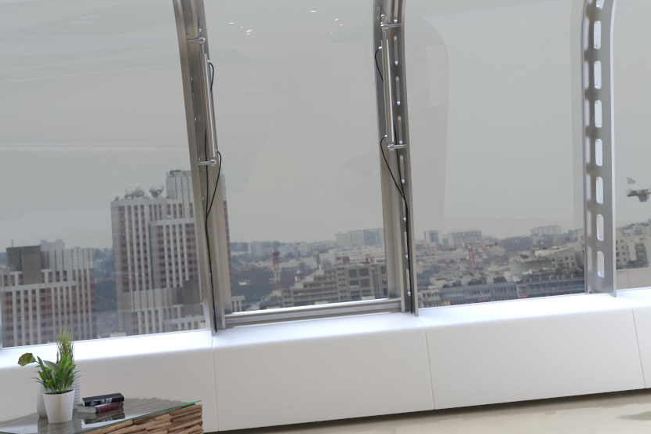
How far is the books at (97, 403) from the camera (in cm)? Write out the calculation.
Endpoints: (77, 407), (123, 401)
True size: about 26.8 cm
Size in pixels = sqrt((123 - 77)^2 + (407 - 401)^2) = 46 px
Focal length: about 700 px
Distance = focal length * true size / size in pixels = 700 * 26.8 / 46 = 407.8 cm
